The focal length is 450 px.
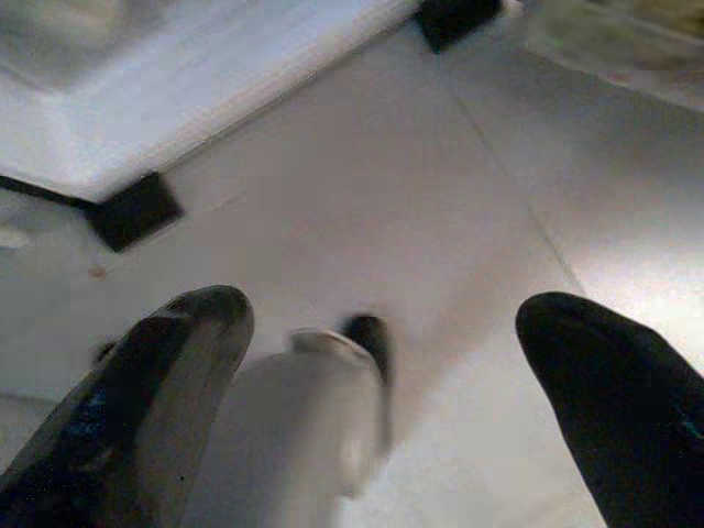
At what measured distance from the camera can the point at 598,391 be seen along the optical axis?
0.076 m

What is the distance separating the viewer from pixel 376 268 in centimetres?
60.6

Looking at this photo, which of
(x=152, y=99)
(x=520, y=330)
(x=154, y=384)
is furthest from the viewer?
(x=152, y=99)

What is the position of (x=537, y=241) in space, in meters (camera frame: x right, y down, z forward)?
(0.249, -0.025, 0.594)

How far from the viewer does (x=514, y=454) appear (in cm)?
58.7

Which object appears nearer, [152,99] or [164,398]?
[164,398]

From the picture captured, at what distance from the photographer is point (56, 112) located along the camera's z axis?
53.3 centimetres

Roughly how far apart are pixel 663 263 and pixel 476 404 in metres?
0.309

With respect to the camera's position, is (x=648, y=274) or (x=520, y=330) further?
(x=648, y=274)

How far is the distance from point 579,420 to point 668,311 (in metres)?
0.627

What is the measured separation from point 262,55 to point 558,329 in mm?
605

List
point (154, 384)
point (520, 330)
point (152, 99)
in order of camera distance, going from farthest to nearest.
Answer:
point (152, 99)
point (520, 330)
point (154, 384)

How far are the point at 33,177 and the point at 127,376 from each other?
612 mm

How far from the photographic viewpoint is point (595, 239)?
0.590 metres

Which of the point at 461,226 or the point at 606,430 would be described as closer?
the point at 606,430

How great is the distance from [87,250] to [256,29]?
1.218ft

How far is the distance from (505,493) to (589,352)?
608 millimetres

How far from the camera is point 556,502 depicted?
58.9 cm

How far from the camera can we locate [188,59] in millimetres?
537

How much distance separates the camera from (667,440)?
6.3 centimetres

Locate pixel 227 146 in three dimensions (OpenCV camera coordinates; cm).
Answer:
(-16.7, -15.3, 60.2)

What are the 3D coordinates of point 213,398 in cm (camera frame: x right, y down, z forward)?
(-2.7, 2.7, 8.7)

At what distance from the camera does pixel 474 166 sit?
606mm
